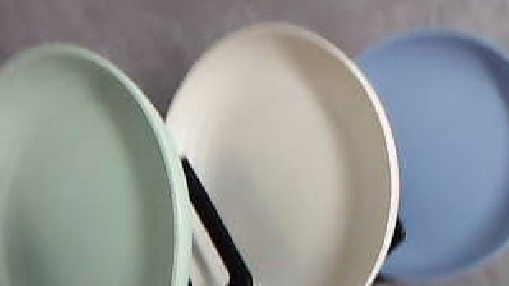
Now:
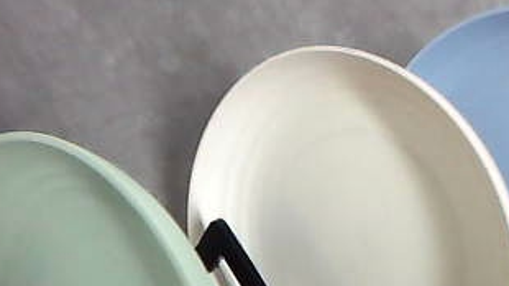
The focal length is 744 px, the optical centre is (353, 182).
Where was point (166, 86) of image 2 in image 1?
[149, 78]
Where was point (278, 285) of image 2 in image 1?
[223, 216]
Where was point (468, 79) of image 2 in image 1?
[388, 85]
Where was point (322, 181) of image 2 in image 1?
[263, 133]
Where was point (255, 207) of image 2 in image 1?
[210, 156]
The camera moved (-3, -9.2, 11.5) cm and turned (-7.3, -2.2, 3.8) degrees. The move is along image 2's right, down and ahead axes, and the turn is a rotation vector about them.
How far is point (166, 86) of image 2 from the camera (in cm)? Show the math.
In image 1: (149, 78)
Lens distortion: small
With the camera's turn undone = (149, 78) rotated by (7.3, 2.2, -3.8) degrees = (165, -6)
Shift in y = -6 − 86 = -92 px
Pixels from centre = -6 − 182 = -188 px
Depth = (focal length × move down − pixels from centre × move ahead) ÷ shift = (744 × (-9.2) − (-188) × 11.5) ÷ (-92) = (-6844.8 − (-2162)) ÷ (-92) = -4682.8 ÷ (-92) = 50.9 cm
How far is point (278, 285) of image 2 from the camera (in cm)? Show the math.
In image 1: (223, 216)
Lens distortion: small
With the camera's turn undone = (223, 216) rotated by (7.3, 2.2, -3.8) degrees = (251, 129)
Shift in y = 129 − 285 = -156 px
Pixels from centre = 129 − 182 = -53 px
Depth = (focal length × move down − pixels from centre × move ahead) ÷ shift = (744 × (-9.2) − (-53) × 11.5) ÷ (-156) = (-6844.8 − (-609.5)) ÷ (-156) = -6235.3 ÷ (-156) = 40.0 cm
